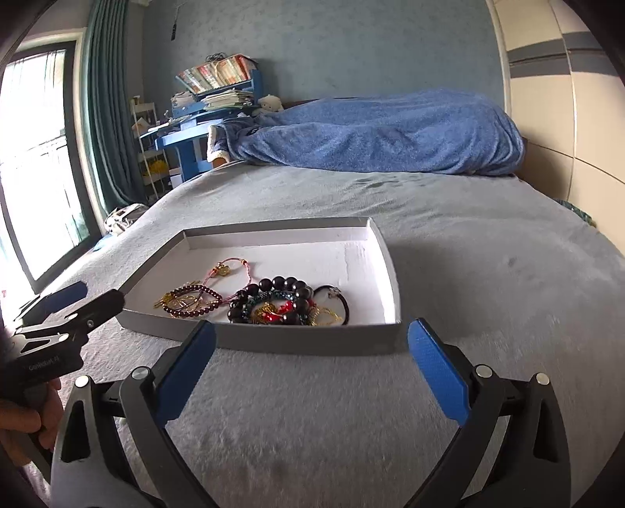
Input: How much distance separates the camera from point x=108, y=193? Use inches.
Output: The estimated depth of point x=108, y=193 from the camera is 52.9 inches.
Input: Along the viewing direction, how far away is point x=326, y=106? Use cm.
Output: The z-distance from the camera to point x=326, y=106 is 103.7 centimetres.
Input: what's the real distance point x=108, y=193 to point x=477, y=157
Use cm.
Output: Point x=477, y=157 lies at a distance from point x=108, y=193 of about 229.3 centimetres.
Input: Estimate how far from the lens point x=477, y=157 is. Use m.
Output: From where the picture was taken, point x=477, y=157 is about 0.656 metres away.
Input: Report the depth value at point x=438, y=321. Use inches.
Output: From where the picture was taken, point x=438, y=321 is about 7.6 inches away.
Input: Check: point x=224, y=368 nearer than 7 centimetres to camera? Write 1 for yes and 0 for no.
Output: 0
